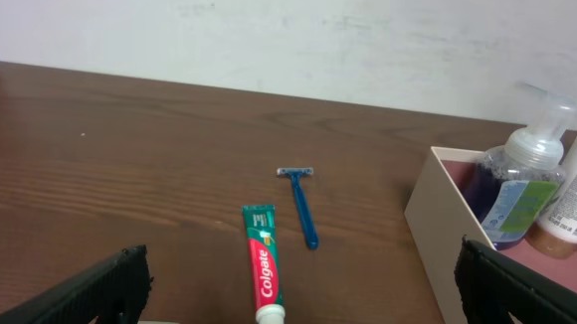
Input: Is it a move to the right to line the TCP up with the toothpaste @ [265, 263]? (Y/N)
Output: N
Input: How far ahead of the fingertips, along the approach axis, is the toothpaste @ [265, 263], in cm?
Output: 12.6 centimetres
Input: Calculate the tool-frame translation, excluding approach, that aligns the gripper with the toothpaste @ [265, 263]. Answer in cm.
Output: left by 2.6 centimetres, down by 13.3 centimetres
